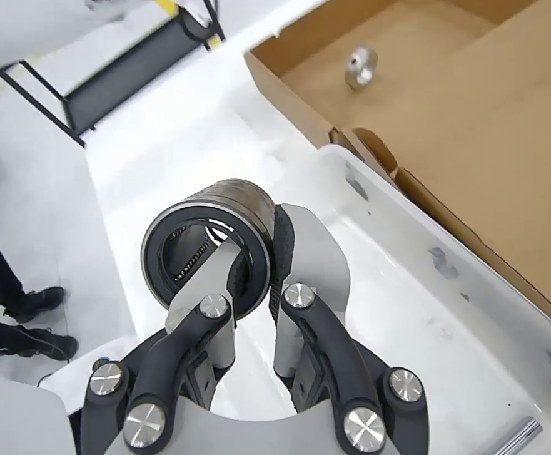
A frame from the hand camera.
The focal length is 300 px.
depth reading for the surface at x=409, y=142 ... 12.2 inches
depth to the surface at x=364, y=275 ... 12.5 inches
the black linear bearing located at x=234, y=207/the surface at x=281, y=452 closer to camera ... the surface at x=281, y=452
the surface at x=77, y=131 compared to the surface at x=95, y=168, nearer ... the surface at x=95, y=168
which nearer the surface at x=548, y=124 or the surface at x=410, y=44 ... the surface at x=548, y=124
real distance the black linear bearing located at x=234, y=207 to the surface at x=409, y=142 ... 10.3 inches
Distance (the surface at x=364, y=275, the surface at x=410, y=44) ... 14.3 inches
